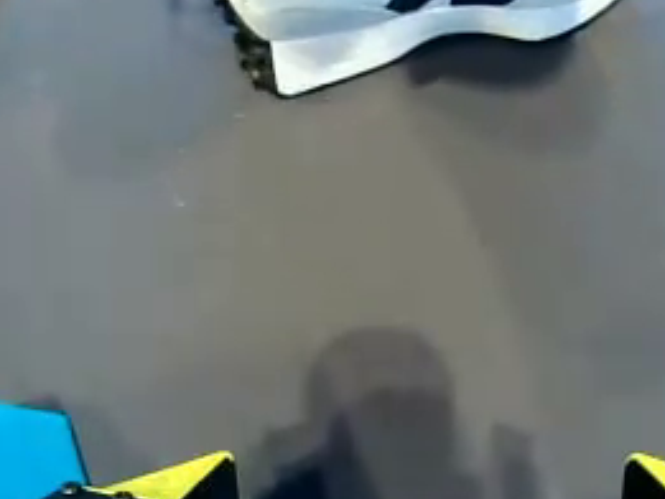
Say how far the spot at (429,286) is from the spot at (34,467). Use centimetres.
21.3 cm.
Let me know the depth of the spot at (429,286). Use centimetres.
26.1 cm.
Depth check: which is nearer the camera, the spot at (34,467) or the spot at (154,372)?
The spot at (34,467).
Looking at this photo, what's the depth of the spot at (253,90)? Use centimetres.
31.1 cm.
